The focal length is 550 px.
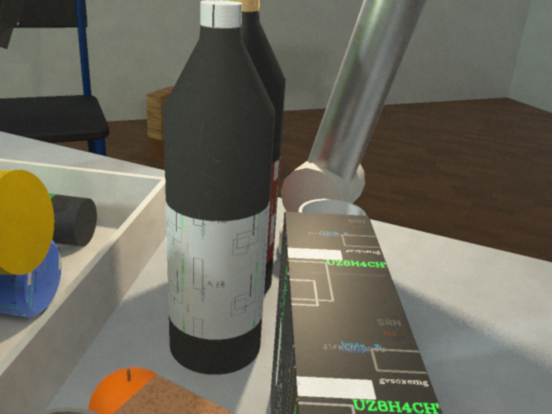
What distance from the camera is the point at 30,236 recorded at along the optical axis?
46.4 cm

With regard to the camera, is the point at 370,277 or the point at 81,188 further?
the point at 81,188

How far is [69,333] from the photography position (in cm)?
47.0

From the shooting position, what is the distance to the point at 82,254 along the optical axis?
0.656 meters

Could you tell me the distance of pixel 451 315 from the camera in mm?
601

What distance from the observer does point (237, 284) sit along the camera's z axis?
18.03 inches

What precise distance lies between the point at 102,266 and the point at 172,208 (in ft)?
0.431

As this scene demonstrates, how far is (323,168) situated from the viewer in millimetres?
619

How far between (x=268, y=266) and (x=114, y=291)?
0.165m

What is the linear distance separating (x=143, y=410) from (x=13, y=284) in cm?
23.4

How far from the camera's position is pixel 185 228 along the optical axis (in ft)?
1.432

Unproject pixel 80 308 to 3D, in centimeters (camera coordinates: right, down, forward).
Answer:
(-17.5, 9.1, 48.6)

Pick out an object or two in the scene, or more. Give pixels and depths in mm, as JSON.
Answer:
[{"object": "bottle", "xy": [217, 198], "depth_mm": 419}]

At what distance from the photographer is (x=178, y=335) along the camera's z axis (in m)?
0.490

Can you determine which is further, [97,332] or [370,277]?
[97,332]

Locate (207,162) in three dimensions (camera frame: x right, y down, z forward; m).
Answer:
(-0.051, -0.033, 0.406)

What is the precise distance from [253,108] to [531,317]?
40.3 cm

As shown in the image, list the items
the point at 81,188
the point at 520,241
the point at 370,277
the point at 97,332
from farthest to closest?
the point at 520,241 → the point at 81,188 → the point at 97,332 → the point at 370,277
